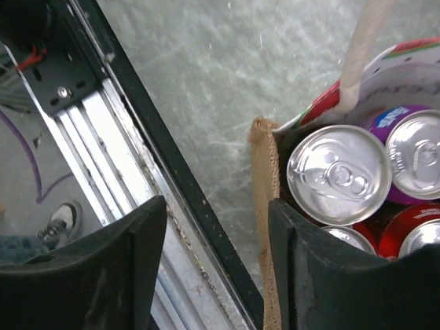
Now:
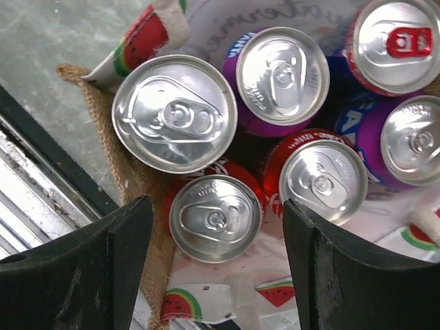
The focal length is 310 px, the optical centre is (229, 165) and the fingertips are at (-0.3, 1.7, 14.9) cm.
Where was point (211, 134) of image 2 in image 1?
[363, 196]
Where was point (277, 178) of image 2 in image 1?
[399, 244]
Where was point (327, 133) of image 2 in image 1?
out of view
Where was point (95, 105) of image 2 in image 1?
[275, 154]
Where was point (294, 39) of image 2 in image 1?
out of view
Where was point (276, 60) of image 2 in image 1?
[424, 138]
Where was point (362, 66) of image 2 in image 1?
out of view
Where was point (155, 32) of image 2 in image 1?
[331, 101]
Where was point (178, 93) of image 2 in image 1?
[344, 157]
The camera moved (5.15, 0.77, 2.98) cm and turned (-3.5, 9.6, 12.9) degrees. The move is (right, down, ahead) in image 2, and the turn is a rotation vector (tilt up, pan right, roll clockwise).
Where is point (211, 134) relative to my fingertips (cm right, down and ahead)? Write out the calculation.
Same point in image 1: (363, 196)
Lens distortion: small
With the camera's turn undone = (363, 196) rotated by (3.5, -9.6, -12.9) degrees = (306, 153)
Shift in x = 306 − 211 = 95 px
Pixels from centre = 306 − 229 = 77 px
Depth = (focal length × move right − pixels from centre × move ahead) / shift = (310 × 5.15 − 77 × 2.98) / 95 = (1596.5 − 229.46) / 95 = 1367.04 / 95 = 14.4 cm
Right of the camera = (x − centre x) × depth / focal length = (211 − 229) × 14.4 / 310 = -0.8 cm
Down from the camera = (y − centre y) × depth / focal length = (134 − 165) × 14.4 / 310 = -1.4 cm
From the fingertips = (right, down, depth) − fingertips = (-0.8, -1.4, 14.4) − (-0.3, 1.7, 14.9) = (-0.5, -3.1, -0.5) cm
Between the fingers? no
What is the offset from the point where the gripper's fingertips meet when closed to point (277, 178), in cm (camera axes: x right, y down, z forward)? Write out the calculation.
Same point in image 1: (399, 244)
Lens distortion: small
With the camera's turn undone = (399, 244) rotated by (3.5, -9.6, -12.9) degrees = (346, 188)
Shift in x = 346 − 277 = 69 px
Pixels from centre = 346 − 229 = 117 px
Depth = (focal length × move right − pixels from centre × move ahead) / shift = (310 × 5.15 − 117 × 2.98) / 69 = (1596.5 − 348.66) / 69 = 1247.84 / 69 = 18.1 cm
Right of the camera = (x − centre x) × depth / focal length = (277 − 229) × 18.1 / 310 = 2.8 cm
Down from the camera = (y − centre y) × depth / focal length = (178 − 165) × 18.1 / 310 = 0.8 cm
From the fingertips = (right, down, depth) − fingertips = (2.8, 0.8, 18.1) − (-0.3, 1.7, 14.9) = (3.1, -0.9, 3.2) cm
Between the fingers? no
